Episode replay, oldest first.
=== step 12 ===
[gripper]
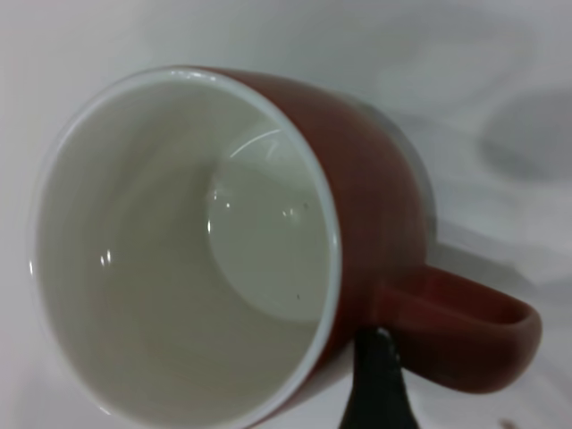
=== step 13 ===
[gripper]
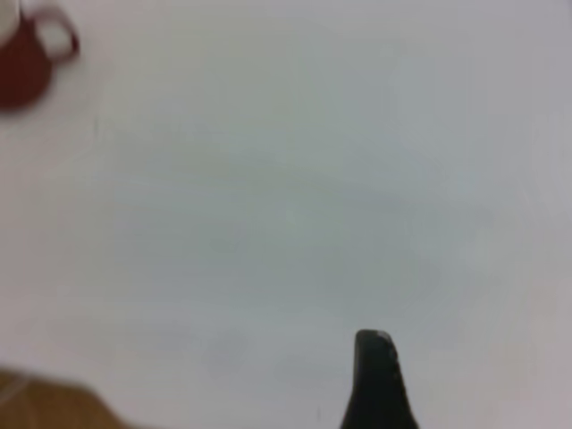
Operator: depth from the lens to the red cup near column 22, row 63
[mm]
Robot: 518
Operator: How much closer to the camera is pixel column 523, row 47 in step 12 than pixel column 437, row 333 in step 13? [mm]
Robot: 320
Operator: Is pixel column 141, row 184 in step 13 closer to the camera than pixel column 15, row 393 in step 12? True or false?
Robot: false
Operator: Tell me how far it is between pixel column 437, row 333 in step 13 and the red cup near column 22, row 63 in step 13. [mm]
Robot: 455
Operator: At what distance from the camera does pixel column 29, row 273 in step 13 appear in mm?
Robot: 485
